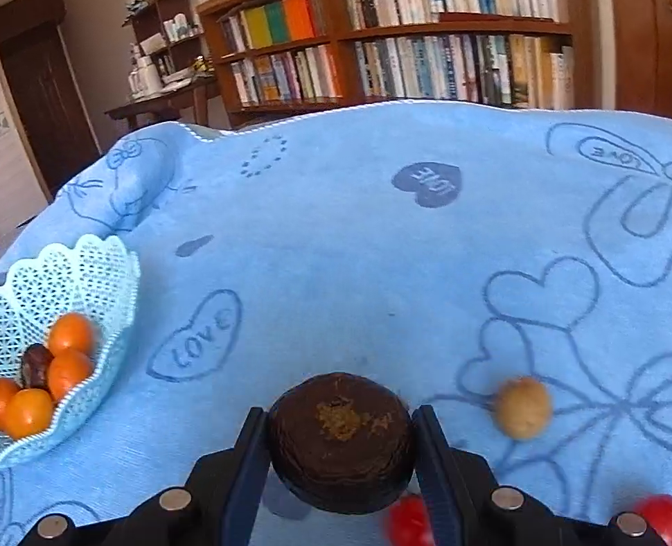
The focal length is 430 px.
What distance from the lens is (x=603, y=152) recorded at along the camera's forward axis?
0.35 meters

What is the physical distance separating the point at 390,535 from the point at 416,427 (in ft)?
0.20

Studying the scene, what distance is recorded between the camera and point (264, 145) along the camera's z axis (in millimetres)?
499

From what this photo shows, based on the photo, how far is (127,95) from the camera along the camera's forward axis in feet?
11.16

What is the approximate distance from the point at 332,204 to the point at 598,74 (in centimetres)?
106.3

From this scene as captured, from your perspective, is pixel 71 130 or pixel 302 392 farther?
pixel 71 130

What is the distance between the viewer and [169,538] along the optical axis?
0.06m

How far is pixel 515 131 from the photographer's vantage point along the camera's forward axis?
0.41 metres

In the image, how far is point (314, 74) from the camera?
5.099ft

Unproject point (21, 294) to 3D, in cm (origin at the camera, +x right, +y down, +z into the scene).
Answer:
(-27.9, 1.2, 30.3)

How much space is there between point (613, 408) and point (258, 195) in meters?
0.36

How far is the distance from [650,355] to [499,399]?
9.8cm

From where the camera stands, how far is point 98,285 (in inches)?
12.20

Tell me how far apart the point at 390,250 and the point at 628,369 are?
0.17m

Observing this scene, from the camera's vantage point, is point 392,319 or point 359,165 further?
point 359,165

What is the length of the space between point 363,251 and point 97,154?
567.9 centimetres

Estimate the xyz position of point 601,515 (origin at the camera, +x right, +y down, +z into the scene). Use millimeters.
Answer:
(109, 97, 128)

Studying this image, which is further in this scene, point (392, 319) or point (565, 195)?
point (565, 195)

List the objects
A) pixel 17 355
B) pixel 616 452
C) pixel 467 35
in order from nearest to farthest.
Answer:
pixel 616 452 → pixel 17 355 → pixel 467 35

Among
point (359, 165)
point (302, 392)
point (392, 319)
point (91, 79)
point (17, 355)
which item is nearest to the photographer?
point (302, 392)

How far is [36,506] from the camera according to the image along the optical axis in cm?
17.7

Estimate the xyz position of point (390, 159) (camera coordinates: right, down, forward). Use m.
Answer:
(0.053, -0.113, 0.410)

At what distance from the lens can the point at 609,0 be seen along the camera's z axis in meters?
0.82
